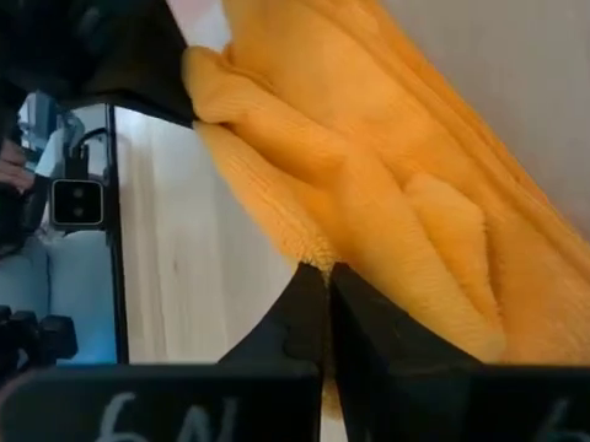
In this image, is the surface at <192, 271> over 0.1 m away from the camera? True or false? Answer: true
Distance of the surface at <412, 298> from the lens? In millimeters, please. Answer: 105 mm
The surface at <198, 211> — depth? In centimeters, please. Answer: 25.2 cm
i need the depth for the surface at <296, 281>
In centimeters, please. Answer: 9.3 cm
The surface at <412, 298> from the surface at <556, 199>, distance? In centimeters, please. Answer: 4.4 cm
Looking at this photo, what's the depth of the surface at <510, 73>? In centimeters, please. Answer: 10.8 cm
